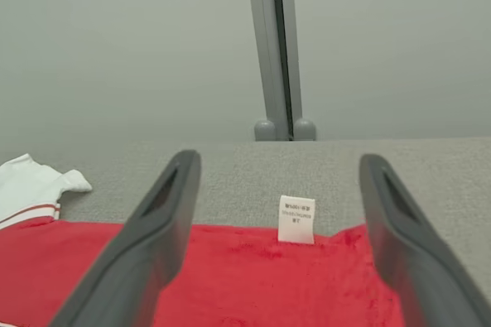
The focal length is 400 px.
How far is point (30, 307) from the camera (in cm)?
24.7
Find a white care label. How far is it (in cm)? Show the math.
Pixel: (296, 207)
Edge pixels: (296, 242), (297, 197)
Size in the image = √((297 - 296)² + (242 - 197)²) = 45 px
Actual size ≈ 3.1 cm
Distance = focal length · actual size / size in the image = 400 · 3.1 / 45 = 27.6 cm
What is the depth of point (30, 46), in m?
0.70
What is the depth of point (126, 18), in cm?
65.2
